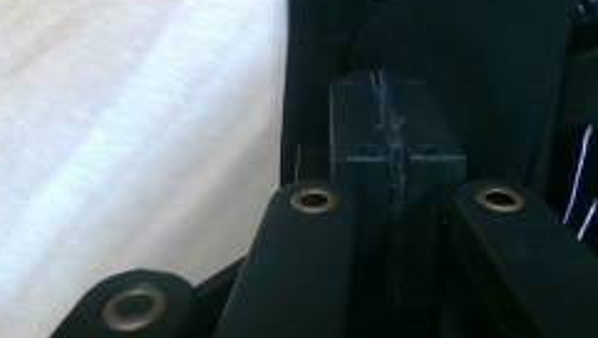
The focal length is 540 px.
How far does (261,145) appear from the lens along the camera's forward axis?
11.4cm

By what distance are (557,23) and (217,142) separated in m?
0.075

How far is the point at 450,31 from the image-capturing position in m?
0.106

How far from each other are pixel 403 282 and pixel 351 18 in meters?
0.055

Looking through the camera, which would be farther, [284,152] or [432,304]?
[284,152]

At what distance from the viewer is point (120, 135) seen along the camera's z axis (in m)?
0.117

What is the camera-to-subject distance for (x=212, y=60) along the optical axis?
0.119m

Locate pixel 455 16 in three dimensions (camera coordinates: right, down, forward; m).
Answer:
(0.032, -0.031, 0.107)

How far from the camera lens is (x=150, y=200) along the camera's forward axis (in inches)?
4.52

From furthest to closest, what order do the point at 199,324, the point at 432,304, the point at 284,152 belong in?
the point at 284,152 → the point at 432,304 → the point at 199,324

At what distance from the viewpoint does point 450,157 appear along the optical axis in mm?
82

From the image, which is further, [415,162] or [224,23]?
[224,23]

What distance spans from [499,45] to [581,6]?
21mm

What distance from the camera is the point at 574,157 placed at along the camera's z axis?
100 millimetres

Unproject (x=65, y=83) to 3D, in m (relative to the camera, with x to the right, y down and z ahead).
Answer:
(-0.051, -0.019, 0.119)

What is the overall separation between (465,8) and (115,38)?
76mm

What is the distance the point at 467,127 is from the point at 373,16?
0.031 m

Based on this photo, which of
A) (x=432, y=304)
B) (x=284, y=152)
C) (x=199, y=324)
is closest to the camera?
(x=199, y=324)

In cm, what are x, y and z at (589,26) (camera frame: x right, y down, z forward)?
(6.0, -2.9, 10.5)

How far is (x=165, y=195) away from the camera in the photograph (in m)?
0.115

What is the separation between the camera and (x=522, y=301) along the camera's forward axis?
5.7 cm

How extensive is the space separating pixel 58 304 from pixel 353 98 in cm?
7.2

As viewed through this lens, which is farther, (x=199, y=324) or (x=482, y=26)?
(x=482, y=26)
